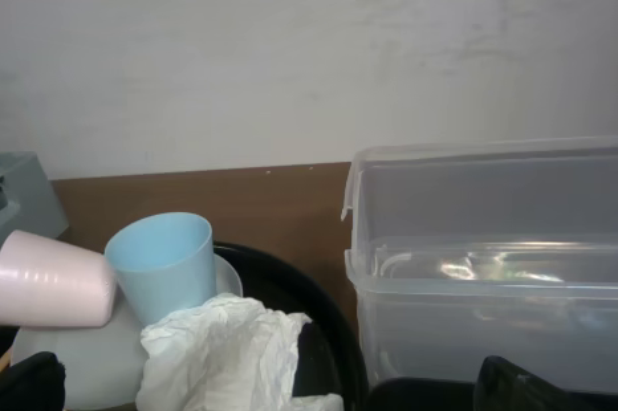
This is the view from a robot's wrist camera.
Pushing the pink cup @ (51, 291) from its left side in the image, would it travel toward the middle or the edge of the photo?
The middle
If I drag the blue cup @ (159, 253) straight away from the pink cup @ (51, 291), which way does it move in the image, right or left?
Right
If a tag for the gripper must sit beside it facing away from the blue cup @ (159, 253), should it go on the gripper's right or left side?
Right
